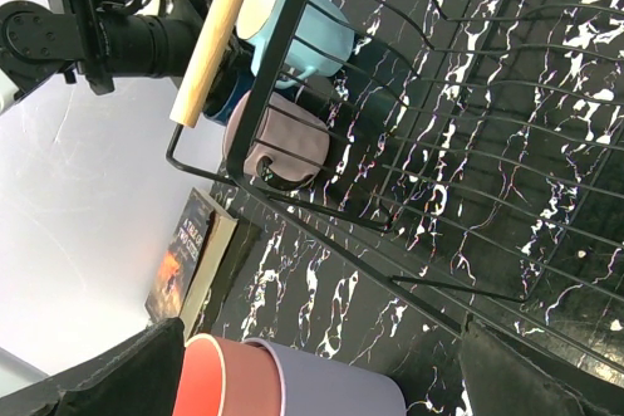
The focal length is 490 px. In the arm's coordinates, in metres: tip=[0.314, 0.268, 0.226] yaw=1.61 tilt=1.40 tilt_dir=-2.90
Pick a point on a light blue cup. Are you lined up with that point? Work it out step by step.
Light blue cup: at (261, 9)
Going straight down, the gripper lands at: (602, 402)
Offset right in the picture ~ -0.179 m
Offset up in the picture ~ 0.386 m
Picture right, in the arm's axes = (cos(yaw), sin(yaw)) = (cos(1.61), sin(1.61)) = (-0.039, 0.999)
Picture up, in the arm's axes = (-sin(yaw), cos(yaw)) = (-0.999, -0.039)
Move = offset right * picture right + offset up * picture up = -0.179 * (-0.039, 0.999) + 0.386 * (-0.999, -0.039) = (-0.379, -0.194) m
Target = tip + move = (0.314, 0.268) + (-0.379, -0.194) = (-0.065, 0.074) m
Length of the move = sqrt((-0.379)**2 + (-0.194)**2) = 0.426 m
Lined up (within 0.02 m)? 0.426 >= 0.02, so no
